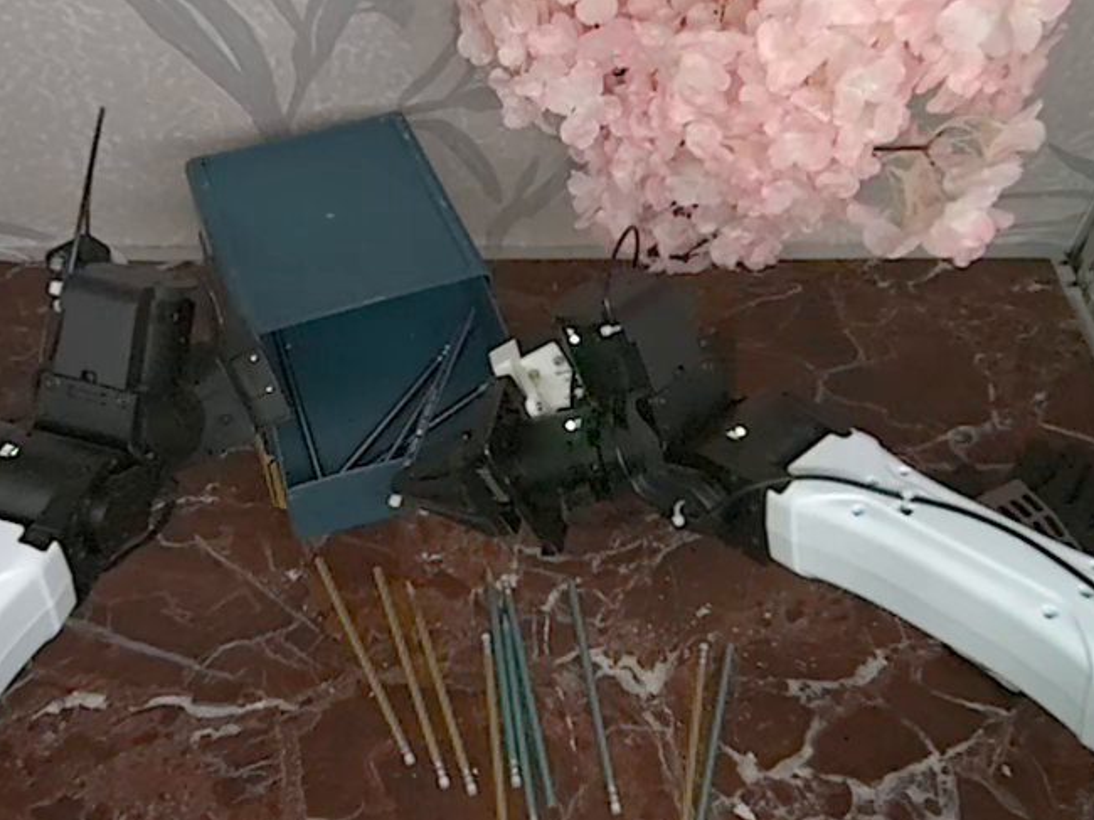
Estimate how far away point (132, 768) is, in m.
0.903
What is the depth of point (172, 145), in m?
1.168
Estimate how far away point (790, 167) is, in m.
0.717
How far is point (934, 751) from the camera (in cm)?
91.1
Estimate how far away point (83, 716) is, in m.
0.928
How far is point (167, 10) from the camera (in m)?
1.063
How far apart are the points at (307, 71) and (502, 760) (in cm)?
61.3
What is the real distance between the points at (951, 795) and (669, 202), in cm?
47.2
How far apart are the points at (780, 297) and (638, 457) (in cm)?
61.7
